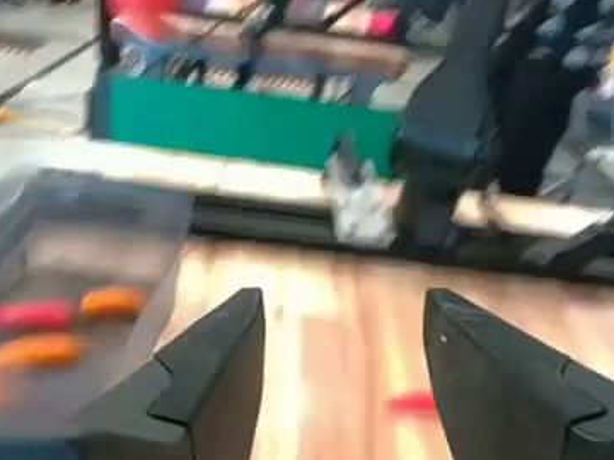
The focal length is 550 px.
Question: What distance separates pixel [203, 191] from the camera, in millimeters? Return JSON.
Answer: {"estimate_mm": 560}

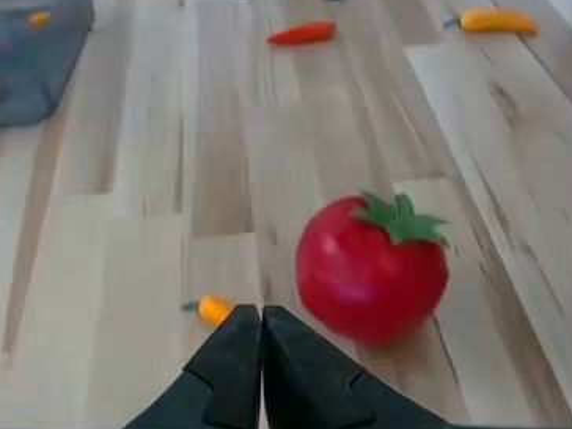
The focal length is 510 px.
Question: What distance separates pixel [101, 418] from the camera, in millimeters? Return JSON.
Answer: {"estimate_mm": 229}

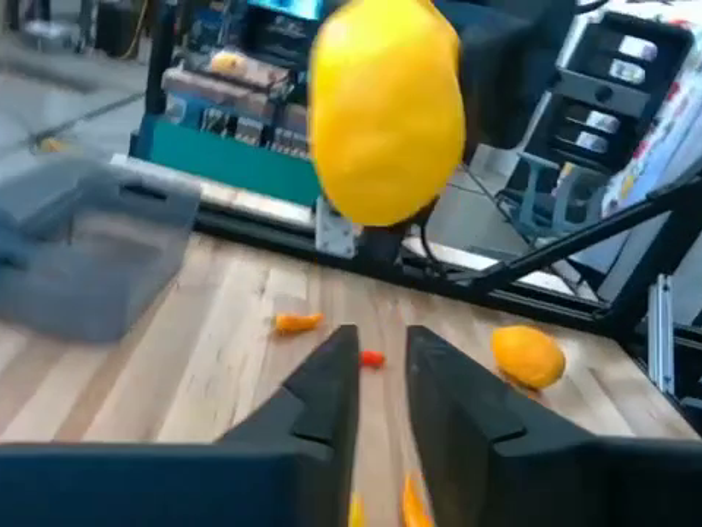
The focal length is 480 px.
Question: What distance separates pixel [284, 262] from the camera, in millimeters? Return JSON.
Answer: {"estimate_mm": 579}

